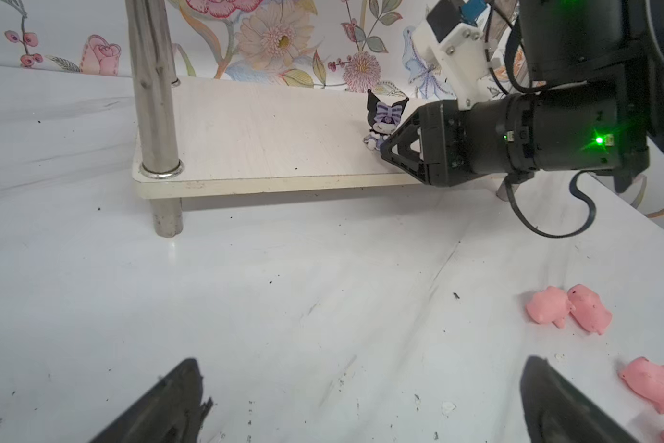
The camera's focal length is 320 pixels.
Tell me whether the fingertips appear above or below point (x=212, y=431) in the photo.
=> above
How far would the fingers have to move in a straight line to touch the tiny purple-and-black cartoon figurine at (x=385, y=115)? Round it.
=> about 30 centimetres
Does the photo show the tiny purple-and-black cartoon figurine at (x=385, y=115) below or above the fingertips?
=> above
